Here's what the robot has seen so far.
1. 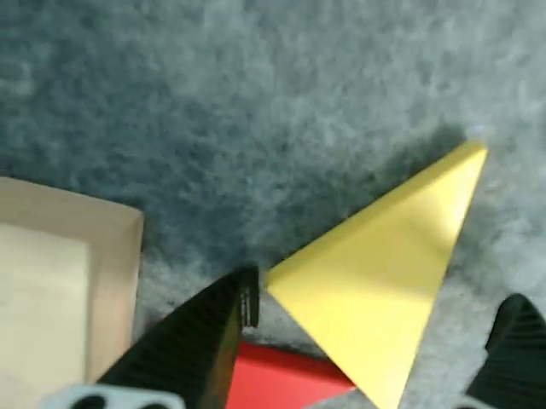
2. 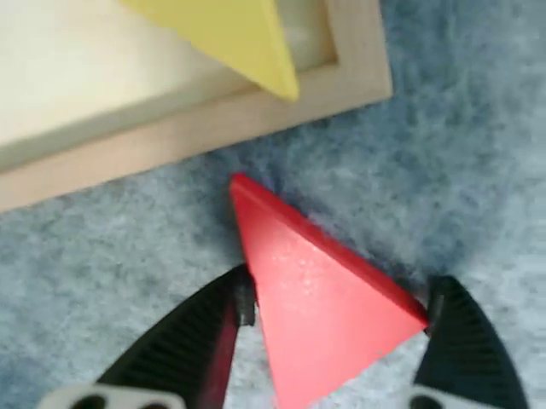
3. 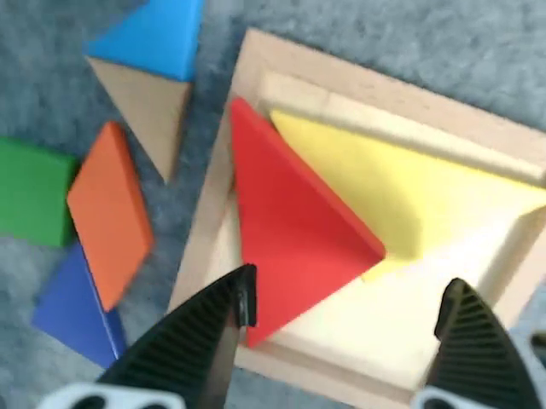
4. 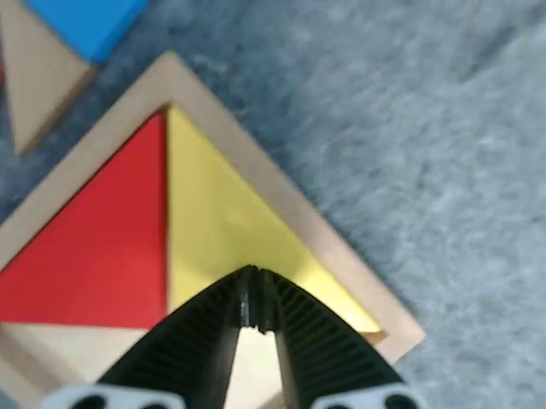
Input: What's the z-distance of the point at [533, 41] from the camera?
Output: roughly 10.3 cm
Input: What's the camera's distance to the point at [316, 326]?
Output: roughly 9.7 cm
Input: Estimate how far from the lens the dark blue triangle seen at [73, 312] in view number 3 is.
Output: roughly 15.5 cm
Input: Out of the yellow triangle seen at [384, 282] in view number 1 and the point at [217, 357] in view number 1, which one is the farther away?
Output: the yellow triangle seen at [384, 282] in view number 1
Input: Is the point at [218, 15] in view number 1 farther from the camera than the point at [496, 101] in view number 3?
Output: no
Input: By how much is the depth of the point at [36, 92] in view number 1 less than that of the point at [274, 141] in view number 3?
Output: 2.1 cm
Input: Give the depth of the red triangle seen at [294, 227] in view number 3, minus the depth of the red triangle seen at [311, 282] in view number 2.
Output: 2.5 cm
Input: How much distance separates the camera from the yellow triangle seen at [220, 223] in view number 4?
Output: roughly 11.4 cm
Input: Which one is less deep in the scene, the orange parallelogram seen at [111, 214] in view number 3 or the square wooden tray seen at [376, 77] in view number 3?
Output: the square wooden tray
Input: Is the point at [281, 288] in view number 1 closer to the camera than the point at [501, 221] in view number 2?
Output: no
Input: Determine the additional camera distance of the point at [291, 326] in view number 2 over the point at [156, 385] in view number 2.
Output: roughly 3.5 cm
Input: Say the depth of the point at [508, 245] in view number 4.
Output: roughly 11.7 cm
